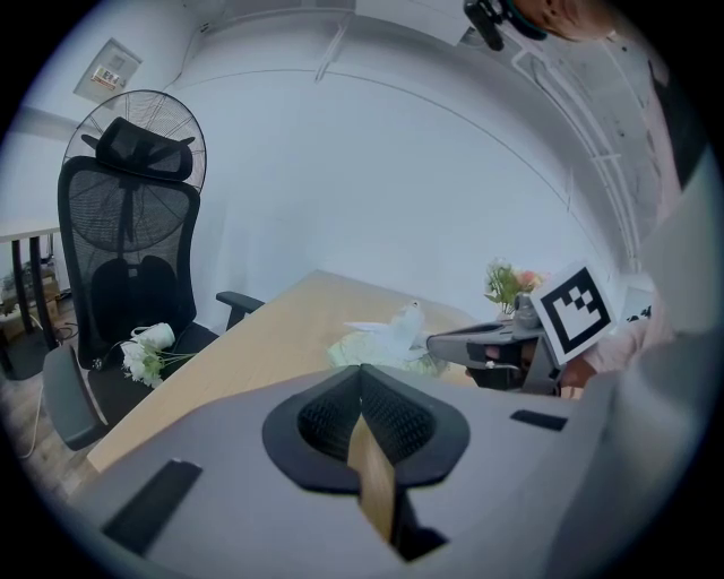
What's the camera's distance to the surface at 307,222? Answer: 91.2 centimeters
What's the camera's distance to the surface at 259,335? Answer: 22.9 centimeters
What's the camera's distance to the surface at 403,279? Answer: 101.3 centimeters
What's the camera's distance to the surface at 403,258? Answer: 98.9 centimeters
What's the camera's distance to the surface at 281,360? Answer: 19.7 centimeters
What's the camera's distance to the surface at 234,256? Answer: 91.2 centimeters
